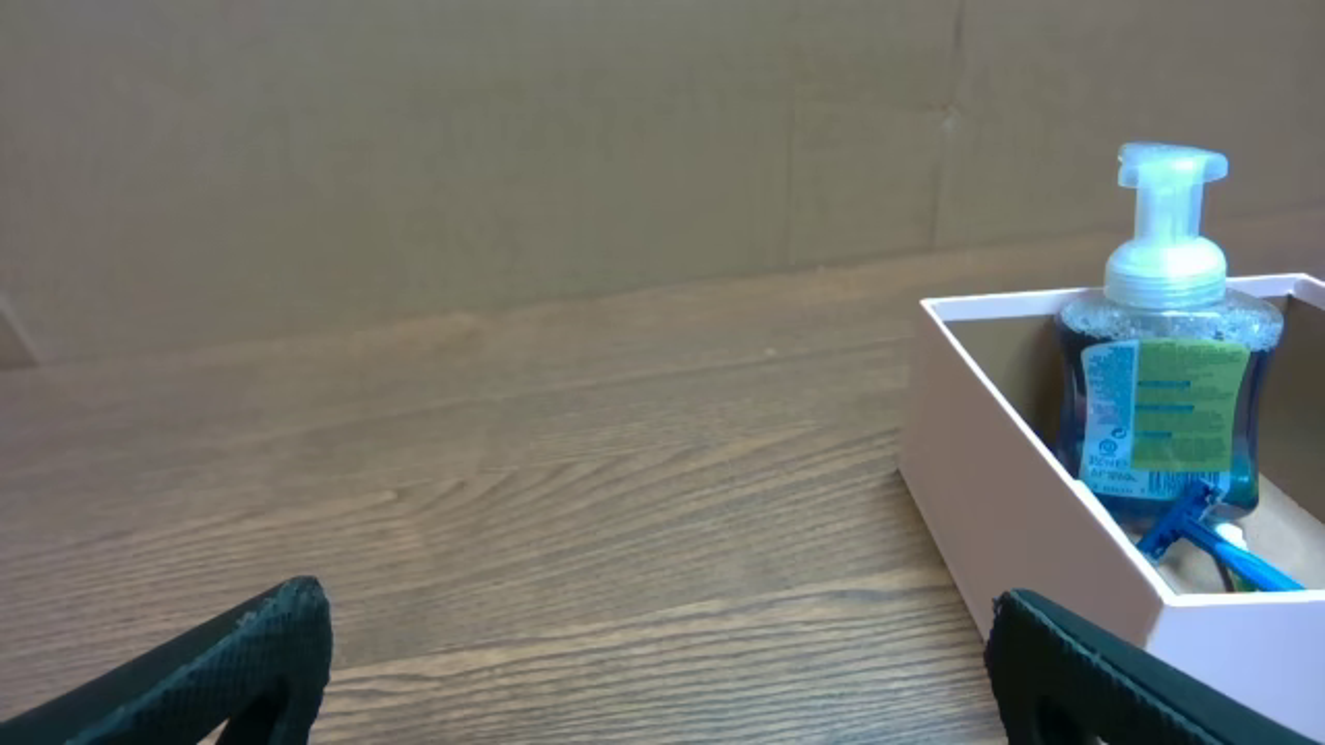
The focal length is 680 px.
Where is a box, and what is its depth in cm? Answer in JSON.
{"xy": [1023, 528], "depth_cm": 24.0}
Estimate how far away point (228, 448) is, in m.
0.45
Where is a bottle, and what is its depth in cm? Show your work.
Pixel: (1170, 340)
Edge pixels: (1140, 529), (1194, 148)
Size in the image = sqrt((1194 - 1140)^2 + (529 - 148)^2) = 385 px
Physical size ≈ 16.4 cm
Depth = focal length * physical size / size in the image = 680 * 16.4 / 385 = 29.0 cm
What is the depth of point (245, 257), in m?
0.55
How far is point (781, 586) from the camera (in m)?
0.31
